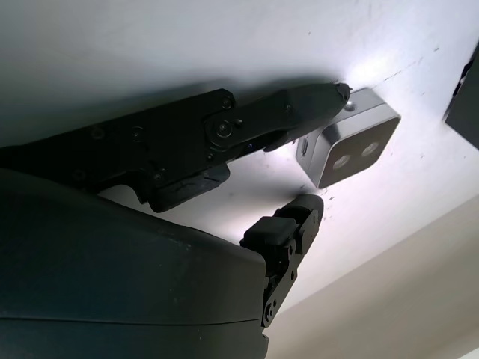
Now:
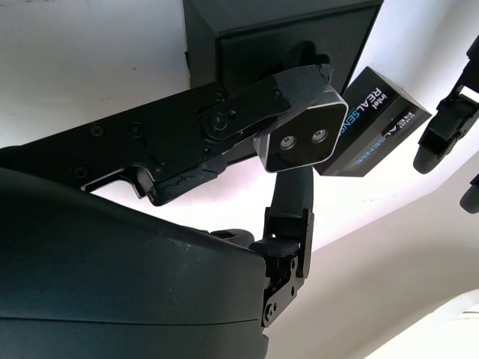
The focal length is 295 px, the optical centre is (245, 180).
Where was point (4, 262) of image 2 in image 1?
on the gripper
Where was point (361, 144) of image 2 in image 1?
out of view
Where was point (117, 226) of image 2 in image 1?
on the gripper
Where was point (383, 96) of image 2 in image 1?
out of view
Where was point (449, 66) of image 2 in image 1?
out of view
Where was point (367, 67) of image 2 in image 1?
out of view
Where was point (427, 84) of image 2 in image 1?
out of view
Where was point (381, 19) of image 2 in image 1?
out of view
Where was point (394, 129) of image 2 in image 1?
out of view
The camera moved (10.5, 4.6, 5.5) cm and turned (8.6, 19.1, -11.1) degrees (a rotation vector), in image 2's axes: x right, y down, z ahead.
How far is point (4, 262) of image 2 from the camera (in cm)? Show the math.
Match in image 1: it moves with the camera, so can't triangulate
Depth ≈ 4.4 cm
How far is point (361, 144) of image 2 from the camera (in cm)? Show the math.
Match in image 1: out of view, so can't triangulate
Depth ≈ 25.1 cm
